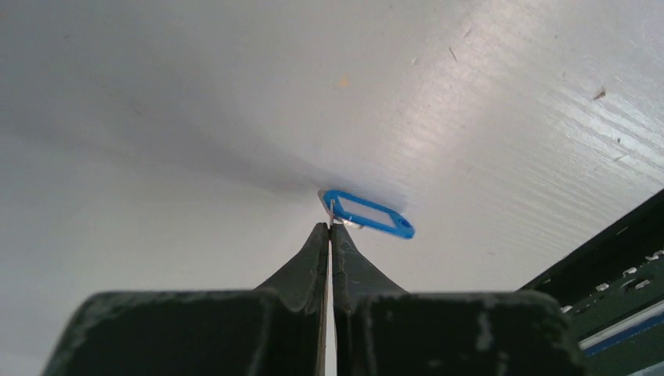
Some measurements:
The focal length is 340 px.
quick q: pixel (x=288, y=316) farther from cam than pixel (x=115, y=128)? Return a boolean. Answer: False
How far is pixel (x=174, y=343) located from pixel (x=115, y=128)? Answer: 14.5 cm.
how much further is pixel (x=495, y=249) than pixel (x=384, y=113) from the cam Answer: 5.1 cm.
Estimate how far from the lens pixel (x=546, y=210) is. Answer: 17.1 cm.
